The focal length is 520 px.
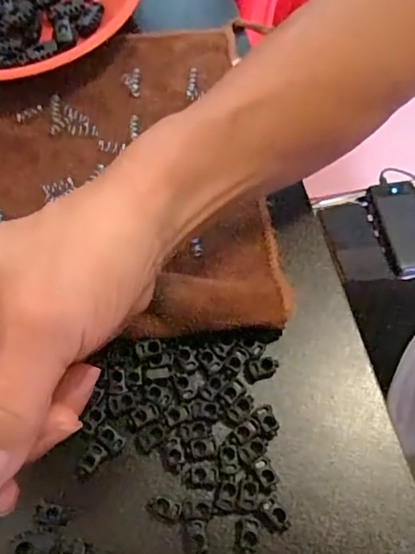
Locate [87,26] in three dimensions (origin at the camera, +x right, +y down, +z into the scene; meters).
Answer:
(-0.086, -0.175, 0.376)

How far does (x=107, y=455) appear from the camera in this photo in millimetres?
243

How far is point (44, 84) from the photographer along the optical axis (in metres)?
0.350

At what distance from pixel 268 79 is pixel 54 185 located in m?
0.147

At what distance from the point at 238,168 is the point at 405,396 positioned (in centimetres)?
25.5

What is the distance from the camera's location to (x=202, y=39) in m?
0.377

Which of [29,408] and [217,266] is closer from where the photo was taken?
[29,408]

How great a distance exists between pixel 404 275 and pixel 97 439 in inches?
25.54

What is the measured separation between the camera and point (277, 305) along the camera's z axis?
26.3cm

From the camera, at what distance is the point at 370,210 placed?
2.743 ft

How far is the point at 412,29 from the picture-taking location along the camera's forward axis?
0.280 meters

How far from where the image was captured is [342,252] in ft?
2.642

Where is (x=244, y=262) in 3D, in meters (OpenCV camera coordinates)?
(0.021, -0.008, 0.299)

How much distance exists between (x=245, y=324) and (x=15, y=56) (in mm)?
246

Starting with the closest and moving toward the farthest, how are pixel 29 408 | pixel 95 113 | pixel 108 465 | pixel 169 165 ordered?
pixel 29 408
pixel 169 165
pixel 108 465
pixel 95 113

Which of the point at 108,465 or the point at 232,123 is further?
the point at 108,465

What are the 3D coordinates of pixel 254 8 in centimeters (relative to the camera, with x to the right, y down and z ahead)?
(8.5, -50.3, 103.0)

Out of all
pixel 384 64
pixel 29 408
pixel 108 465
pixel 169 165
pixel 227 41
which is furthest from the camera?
pixel 227 41

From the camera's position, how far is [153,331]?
0.264 meters

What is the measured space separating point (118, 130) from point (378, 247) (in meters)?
0.567

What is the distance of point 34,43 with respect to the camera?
0.362m

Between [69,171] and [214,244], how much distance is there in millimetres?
103
